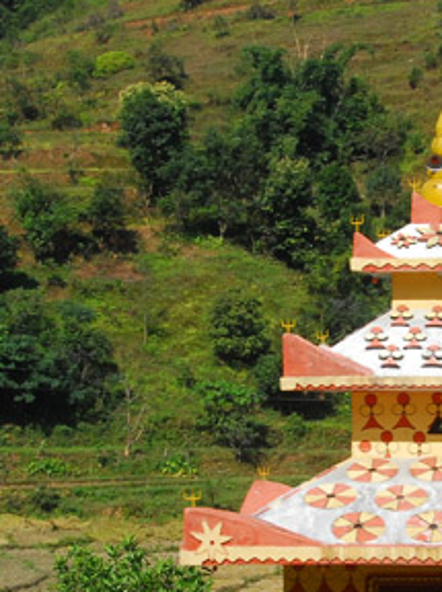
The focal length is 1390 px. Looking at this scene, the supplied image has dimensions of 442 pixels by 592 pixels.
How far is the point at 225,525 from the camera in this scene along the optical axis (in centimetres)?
1078

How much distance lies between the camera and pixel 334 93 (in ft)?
214

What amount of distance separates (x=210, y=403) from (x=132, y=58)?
41.5 m

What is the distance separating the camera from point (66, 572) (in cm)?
1357

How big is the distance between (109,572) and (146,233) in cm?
4463

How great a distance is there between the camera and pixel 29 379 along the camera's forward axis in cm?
4259

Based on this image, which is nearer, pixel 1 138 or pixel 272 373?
pixel 272 373

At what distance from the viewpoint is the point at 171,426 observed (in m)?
43.5

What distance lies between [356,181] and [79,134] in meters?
14.7

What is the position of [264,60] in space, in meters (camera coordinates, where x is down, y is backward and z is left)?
(-10.95, -65.86, -2.04)

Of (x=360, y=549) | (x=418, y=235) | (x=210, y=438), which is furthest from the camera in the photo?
(x=210, y=438)

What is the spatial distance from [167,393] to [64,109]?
29.5m

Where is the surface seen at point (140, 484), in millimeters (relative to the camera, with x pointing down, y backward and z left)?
(5352, -39445, 2290)

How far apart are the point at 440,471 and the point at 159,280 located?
139 feet

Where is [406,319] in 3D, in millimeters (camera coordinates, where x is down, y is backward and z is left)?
(208, -12357, -1651)

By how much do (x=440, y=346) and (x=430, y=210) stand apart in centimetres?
177

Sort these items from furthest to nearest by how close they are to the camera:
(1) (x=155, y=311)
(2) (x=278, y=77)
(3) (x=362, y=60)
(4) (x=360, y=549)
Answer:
1. (3) (x=362, y=60)
2. (2) (x=278, y=77)
3. (1) (x=155, y=311)
4. (4) (x=360, y=549)

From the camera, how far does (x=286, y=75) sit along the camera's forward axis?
218 ft

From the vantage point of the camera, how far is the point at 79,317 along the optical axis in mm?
48265

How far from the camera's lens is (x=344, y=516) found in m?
11.1

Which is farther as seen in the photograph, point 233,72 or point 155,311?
point 233,72

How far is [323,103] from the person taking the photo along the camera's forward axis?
209ft

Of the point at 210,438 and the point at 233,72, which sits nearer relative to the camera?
the point at 210,438
